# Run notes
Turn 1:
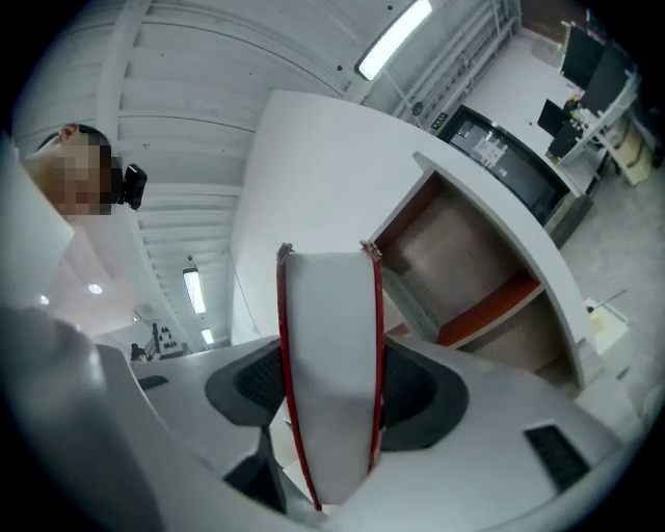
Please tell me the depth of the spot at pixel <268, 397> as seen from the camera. 62 mm
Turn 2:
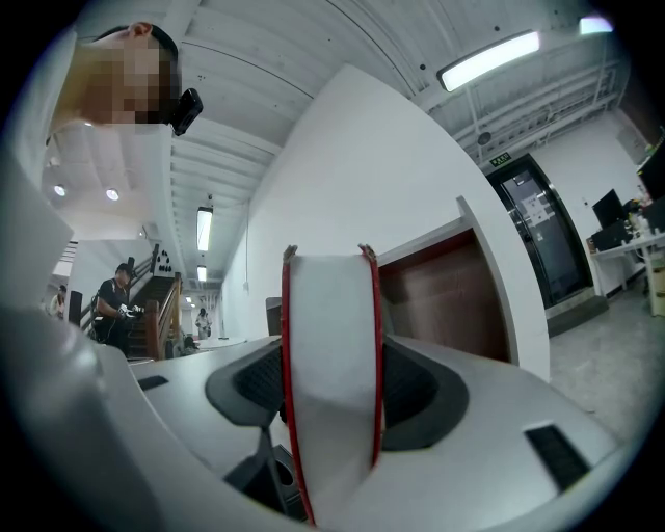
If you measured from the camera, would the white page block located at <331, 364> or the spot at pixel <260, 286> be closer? The white page block located at <331, 364>
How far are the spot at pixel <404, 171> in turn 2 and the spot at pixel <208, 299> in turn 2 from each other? 7022 mm
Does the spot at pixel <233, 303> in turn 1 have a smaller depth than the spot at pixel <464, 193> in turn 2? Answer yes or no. No
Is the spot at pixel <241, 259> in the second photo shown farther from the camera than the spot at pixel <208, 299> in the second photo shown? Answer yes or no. No
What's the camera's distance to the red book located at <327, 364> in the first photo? 76 mm
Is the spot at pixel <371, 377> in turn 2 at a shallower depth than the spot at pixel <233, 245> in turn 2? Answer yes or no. Yes
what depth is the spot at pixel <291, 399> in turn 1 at 72 mm
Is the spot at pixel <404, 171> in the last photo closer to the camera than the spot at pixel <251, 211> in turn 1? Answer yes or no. Yes
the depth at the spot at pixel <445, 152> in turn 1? 303 mm
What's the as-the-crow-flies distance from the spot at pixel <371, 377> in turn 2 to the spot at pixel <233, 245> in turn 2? 3815 mm
